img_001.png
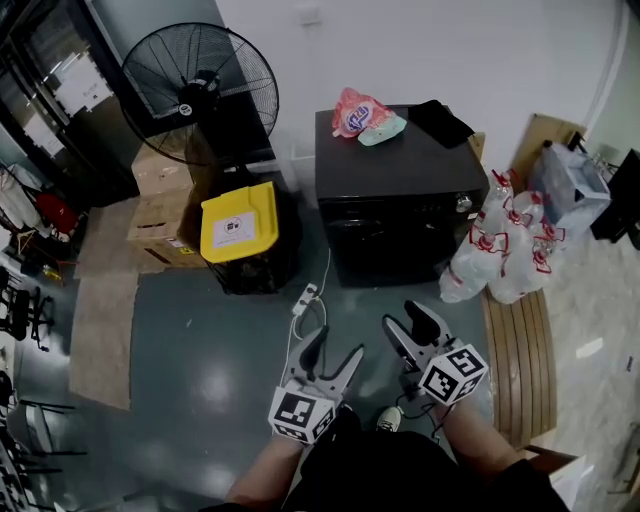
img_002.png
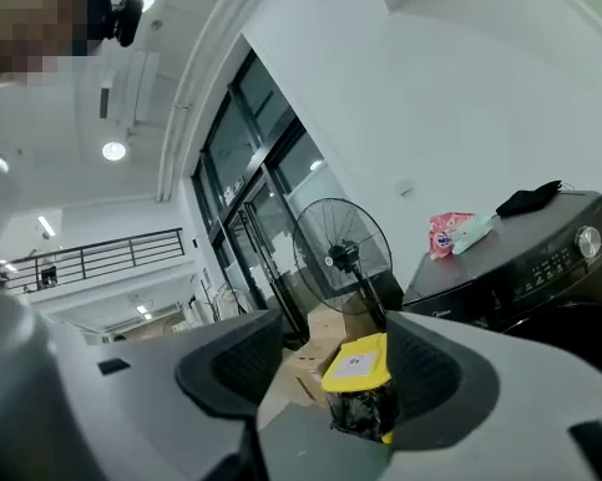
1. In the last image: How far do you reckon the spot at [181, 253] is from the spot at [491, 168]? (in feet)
18.3
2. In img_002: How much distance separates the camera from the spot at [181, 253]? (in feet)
14.6
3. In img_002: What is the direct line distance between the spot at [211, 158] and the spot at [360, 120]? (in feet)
12.0
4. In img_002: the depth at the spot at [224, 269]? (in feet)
12.9
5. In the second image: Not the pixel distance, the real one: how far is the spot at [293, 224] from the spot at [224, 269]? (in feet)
7.9
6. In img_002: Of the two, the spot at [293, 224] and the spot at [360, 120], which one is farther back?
spot at [293, 224]
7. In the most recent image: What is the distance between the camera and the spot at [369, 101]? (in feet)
3.5
